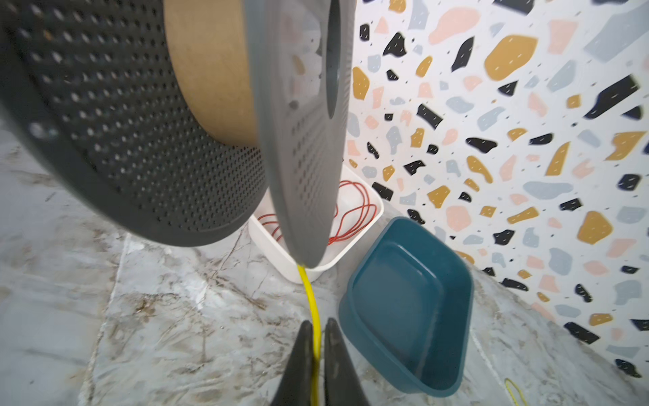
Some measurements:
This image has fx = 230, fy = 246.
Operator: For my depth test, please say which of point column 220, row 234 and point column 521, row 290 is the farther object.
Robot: In this photo, of point column 220, row 234 and point column 521, row 290, the more distant one is point column 521, row 290.
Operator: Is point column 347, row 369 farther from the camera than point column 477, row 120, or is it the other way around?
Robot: Comparing how far point column 347, row 369 and point column 477, row 120 are from the camera, the farther is point column 477, row 120.
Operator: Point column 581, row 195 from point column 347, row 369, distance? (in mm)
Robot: A string stretched from point column 581, row 195 to point column 347, row 369 would measure 559 mm.
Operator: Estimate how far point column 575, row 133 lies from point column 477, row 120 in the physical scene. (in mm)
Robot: The distance of point column 477, row 120 from point column 575, row 133 is about 137 mm.
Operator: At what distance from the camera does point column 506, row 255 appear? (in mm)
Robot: The camera depth at point column 506, row 255 is 499 mm.
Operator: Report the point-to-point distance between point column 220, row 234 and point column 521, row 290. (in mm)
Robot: Point column 220, row 234 and point column 521, row 290 are 663 mm apart.
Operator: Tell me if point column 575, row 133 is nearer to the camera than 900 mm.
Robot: yes
